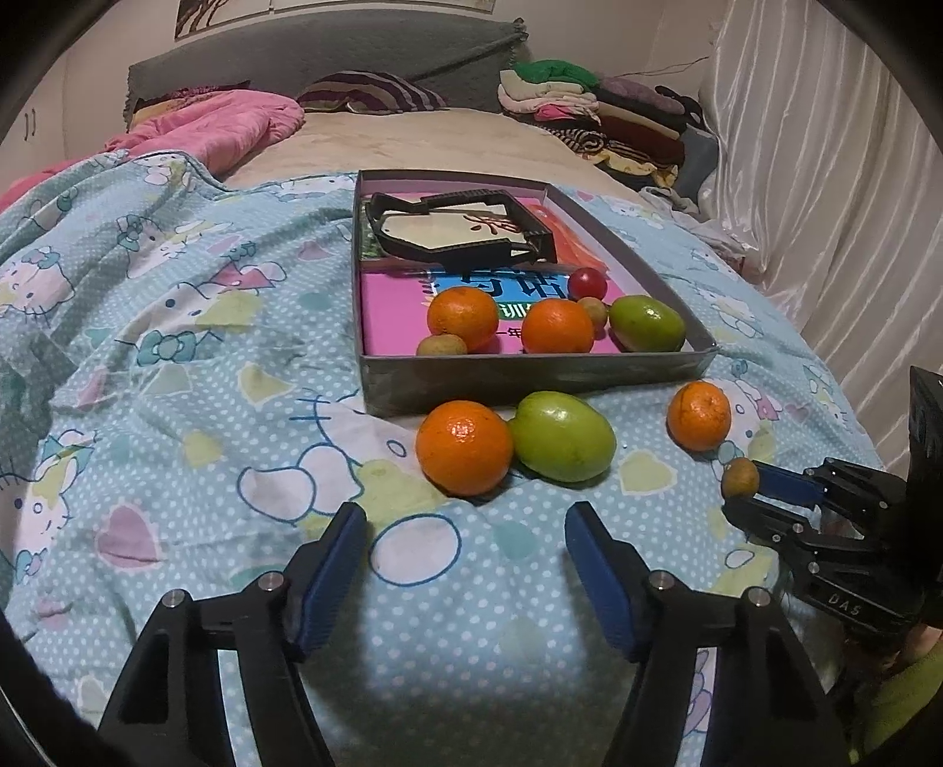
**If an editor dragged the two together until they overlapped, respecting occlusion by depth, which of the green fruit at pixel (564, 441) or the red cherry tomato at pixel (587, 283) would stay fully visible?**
the green fruit

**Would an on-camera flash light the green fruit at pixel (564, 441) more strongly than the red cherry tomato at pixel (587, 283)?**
yes

